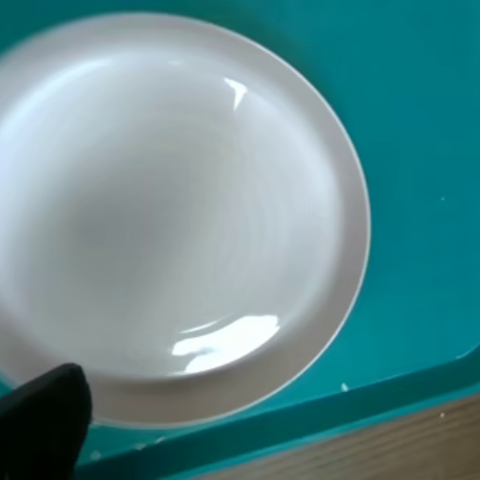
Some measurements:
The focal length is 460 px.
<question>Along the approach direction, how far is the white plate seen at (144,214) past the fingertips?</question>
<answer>0.120m</answer>
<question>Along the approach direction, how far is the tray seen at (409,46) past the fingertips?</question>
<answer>0.160m</answer>
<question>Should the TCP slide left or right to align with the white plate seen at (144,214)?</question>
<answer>left</answer>
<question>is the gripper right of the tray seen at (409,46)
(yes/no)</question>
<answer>no</answer>
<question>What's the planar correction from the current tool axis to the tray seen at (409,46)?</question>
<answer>right 0.051m / up 0.055m</answer>
